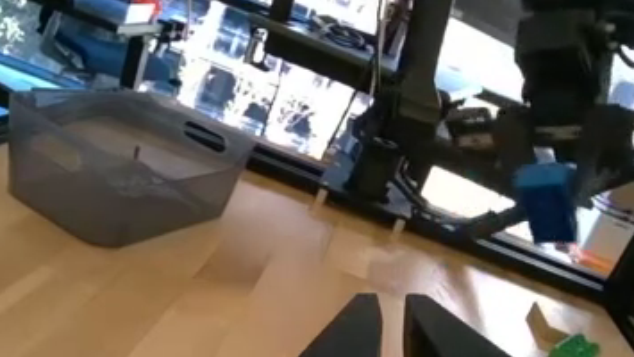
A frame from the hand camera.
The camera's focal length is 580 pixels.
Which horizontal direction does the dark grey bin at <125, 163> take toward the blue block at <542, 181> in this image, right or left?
Right
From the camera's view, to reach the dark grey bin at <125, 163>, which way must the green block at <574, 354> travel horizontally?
Left
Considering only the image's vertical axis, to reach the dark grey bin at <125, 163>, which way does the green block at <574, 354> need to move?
Up
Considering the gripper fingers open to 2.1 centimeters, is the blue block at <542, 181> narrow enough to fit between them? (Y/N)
N
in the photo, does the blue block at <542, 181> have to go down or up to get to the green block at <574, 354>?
Down
